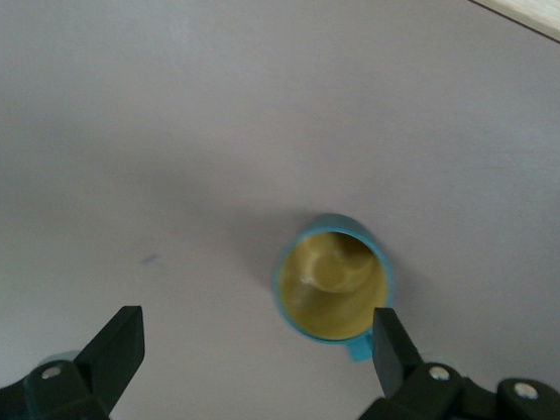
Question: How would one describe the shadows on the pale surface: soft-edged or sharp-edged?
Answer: Soft-edged

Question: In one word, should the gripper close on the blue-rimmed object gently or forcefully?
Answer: Gently

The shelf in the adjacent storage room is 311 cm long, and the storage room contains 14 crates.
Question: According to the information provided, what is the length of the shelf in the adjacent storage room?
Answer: 311 cm

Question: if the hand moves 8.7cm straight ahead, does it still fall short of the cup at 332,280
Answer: yes

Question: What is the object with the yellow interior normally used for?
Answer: It is normally used for holding beverages to drink.

